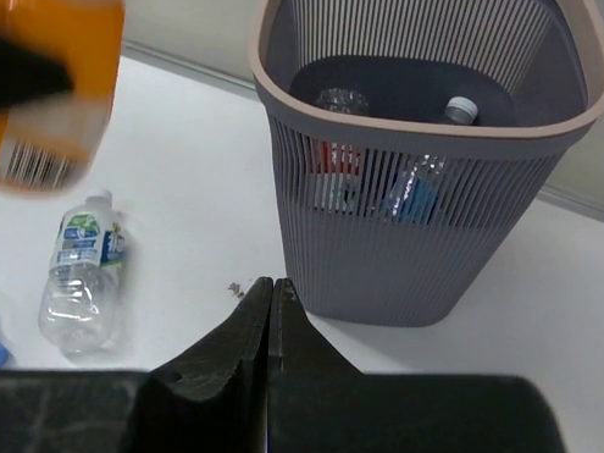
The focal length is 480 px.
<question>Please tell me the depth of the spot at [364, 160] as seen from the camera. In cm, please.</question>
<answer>30.6 centimeters</answer>
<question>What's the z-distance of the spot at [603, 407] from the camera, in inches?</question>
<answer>18.8 inches</answer>
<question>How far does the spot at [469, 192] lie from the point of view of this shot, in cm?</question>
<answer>32.7 centimeters</answer>
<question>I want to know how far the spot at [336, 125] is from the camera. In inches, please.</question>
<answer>11.2 inches</answer>
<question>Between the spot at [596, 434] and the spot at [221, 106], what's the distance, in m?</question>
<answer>0.641 meters</answer>
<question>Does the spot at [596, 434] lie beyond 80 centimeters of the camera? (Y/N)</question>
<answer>N</answer>
